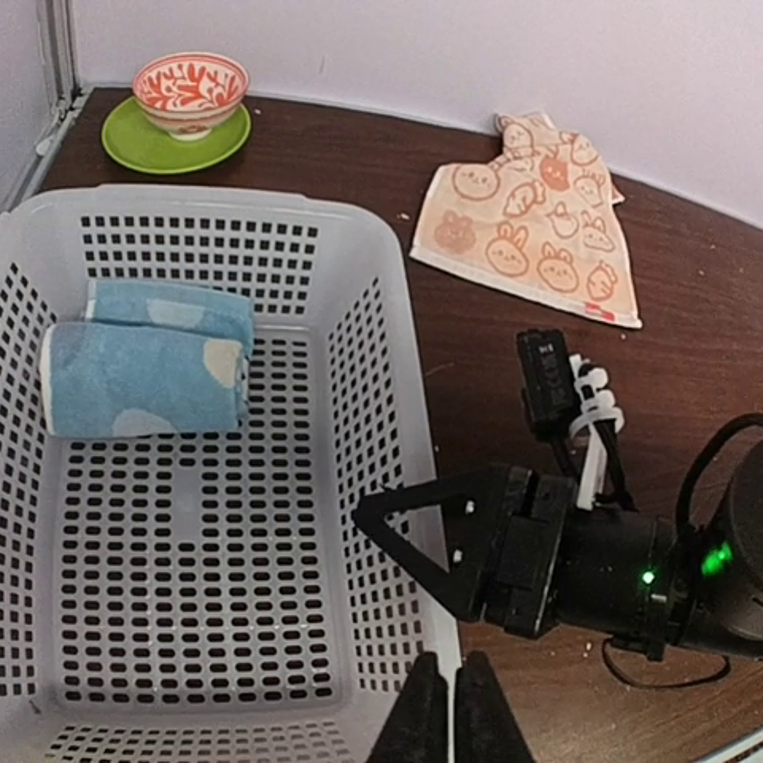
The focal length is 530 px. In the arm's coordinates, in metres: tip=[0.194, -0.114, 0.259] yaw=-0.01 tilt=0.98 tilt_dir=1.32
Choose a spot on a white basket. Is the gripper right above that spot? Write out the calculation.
White basket: pixel (175, 596)
Spot straight below the gripper: (313, 666)
Offset right in the picture ≈ -0.089 m
Offset up in the picture ≈ 0.032 m
Picture right, in the arm's axes = (cos(yaw), sin(yaw)) = (cos(-0.01), sin(-0.01)) = (1.000, -0.010)
Picture up, in the arm's axes = (-sin(yaw), cos(yaw)) = (0.010, 1.000)
Move = offset right × picture right + offset up × picture up = -0.089 × (1.000, -0.010) + 0.032 × (0.010, 1.000) = (-0.089, 0.033) m
New position = tip + move = (0.194, -0.114) + (-0.089, 0.033) = (0.105, -0.081) m
Distance to move = √((-0.089)² + 0.033²) = 0.095 m
Lined up (within 0.02 m)? 0.095 ≥ 0.02, so no
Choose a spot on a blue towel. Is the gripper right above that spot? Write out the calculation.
Blue towel: pixel (116, 380)
Spot straight below the gripper: (313, 666)
Offset right in the picture ≈ -0.143 m
Offset up in the picture ≈ 0.144 m
Picture right, in the arm's axes = (cos(yaw), sin(yaw)) = (cos(-0.01), sin(-0.01)) = (1.000, -0.010)
Picture up, in the arm's axes = (-sin(yaw), cos(yaw)) = (0.010, 1.000)
Move = offset right × picture right + offset up × picture up = -0.143 × (1.000, -0.010) + 0.144 × (0.010, 1.000) = (-0.142, 0.145) m
New position = tip + move = (0.194, -0.114) + (-0.142, 0.145) = (0.052, 0.031) m
Distance to move = √((-0.142)² + 0.145²) = 0.203 m
Lined up (within 0.02 m)? 0.203 ≥ 0.02, so no
